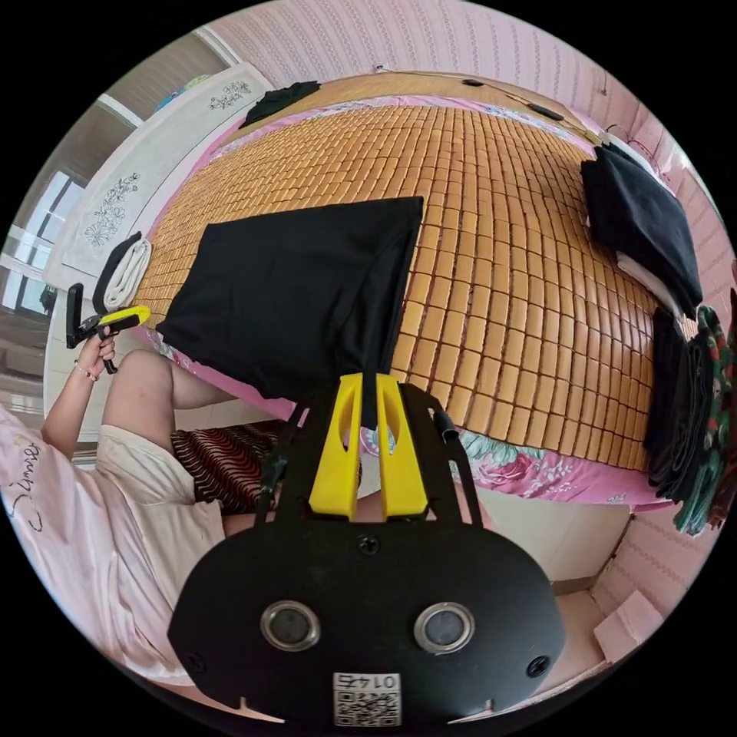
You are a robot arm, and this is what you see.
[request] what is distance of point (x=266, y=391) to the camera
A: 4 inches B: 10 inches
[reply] B
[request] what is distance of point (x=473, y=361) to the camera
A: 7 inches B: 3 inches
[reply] A
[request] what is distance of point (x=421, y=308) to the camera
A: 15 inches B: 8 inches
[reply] B
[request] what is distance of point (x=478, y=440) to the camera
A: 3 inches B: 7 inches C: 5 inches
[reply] B
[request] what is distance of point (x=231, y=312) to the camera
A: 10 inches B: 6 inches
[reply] A
